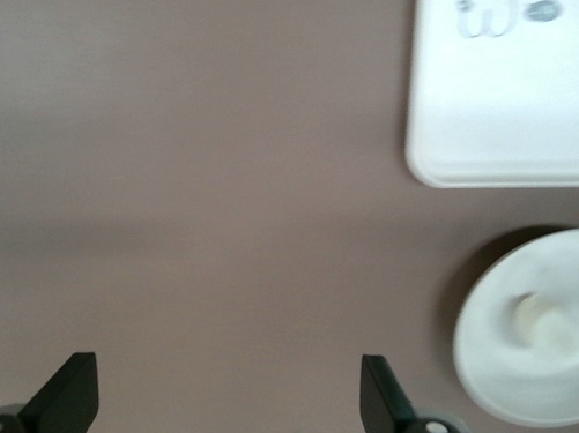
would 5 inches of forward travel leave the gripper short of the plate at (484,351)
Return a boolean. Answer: true
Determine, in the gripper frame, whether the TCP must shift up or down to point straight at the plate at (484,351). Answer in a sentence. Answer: The gripper should go down.
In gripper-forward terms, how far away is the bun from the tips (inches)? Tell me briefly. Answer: About 8.3 inches, forward only.
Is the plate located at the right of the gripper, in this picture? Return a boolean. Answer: true
